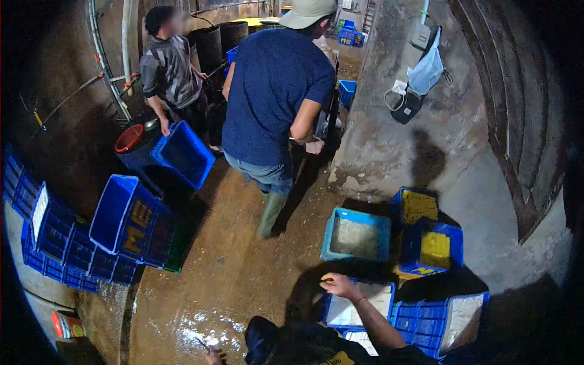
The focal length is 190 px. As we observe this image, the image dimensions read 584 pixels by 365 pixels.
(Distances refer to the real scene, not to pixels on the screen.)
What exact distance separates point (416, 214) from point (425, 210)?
0.14 m

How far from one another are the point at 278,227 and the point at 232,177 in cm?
68.5

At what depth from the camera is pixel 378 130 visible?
43.11 inches

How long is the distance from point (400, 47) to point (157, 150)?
1.56 meters

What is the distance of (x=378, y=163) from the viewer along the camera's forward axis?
1358 millimetres

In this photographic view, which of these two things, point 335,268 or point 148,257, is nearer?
point 148,257

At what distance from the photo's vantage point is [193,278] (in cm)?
118.5

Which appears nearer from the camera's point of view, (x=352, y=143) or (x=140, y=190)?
(x=140, y=190)

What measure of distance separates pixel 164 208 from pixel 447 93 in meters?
1.94

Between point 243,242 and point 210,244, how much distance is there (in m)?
0.28

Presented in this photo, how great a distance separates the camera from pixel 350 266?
1.33m

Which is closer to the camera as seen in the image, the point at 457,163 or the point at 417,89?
the point at 417,89

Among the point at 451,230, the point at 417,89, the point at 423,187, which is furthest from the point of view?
the point at 423,187

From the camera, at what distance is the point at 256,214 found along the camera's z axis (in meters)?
1.55

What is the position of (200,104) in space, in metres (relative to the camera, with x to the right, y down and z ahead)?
(-0.736, -0.649, 1.292)

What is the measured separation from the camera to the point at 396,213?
4.010 ft

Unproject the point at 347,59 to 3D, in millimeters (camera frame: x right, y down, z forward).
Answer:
(1465, -3265, 3977)

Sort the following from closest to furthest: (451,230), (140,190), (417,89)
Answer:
1. (417,89)
2. (140,190)
3. (451,230)

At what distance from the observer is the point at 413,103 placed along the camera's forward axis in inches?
33.28

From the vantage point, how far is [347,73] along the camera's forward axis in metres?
3.01

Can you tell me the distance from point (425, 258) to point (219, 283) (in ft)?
4.91

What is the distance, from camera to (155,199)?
0.98 m

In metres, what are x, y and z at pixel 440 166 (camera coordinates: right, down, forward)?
(1.156, -0.137, 1.115)
